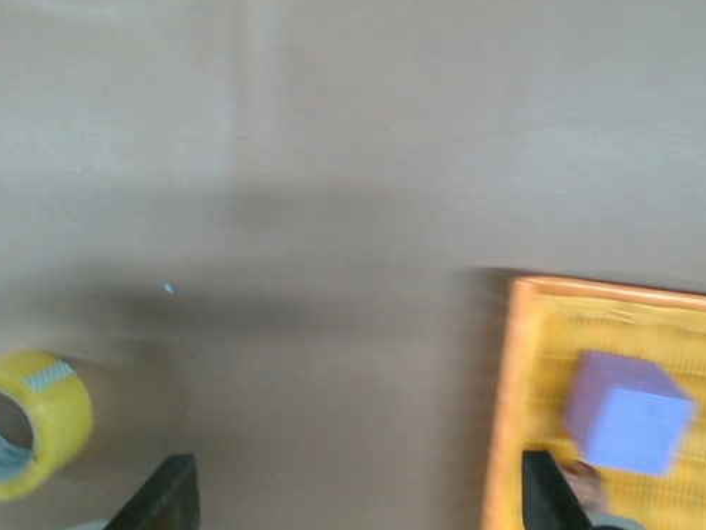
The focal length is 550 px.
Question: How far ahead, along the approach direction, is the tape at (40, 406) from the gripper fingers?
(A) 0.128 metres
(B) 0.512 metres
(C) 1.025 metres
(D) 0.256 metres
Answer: (D) 0.256 metres

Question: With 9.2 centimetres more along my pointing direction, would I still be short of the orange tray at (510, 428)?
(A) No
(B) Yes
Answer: (B) Yes

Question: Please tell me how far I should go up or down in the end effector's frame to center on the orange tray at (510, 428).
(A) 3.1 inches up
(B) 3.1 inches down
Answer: (B) 3.1 inches down

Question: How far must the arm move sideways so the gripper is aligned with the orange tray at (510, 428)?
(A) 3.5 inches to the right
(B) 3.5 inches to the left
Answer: (A) 3.5 inches to the right

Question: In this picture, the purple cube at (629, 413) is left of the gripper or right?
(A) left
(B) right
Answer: (B) right

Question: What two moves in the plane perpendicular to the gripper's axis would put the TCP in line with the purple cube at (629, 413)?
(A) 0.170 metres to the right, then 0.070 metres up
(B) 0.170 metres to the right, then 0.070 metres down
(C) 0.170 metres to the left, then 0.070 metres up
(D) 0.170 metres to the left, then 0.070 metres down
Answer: (B) 0.170 metres to the right, then 0.070 metres down

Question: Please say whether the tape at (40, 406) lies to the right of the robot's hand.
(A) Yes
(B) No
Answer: (B) No

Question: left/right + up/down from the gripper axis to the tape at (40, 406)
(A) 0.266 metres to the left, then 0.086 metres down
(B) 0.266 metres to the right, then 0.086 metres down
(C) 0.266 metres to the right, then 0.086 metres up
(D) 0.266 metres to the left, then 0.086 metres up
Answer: (A) 0.266 metres to the left, then 0.086 metres down

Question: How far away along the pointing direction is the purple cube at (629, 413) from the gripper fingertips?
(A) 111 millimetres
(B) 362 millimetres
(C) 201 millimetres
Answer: (C) 201 millimetres

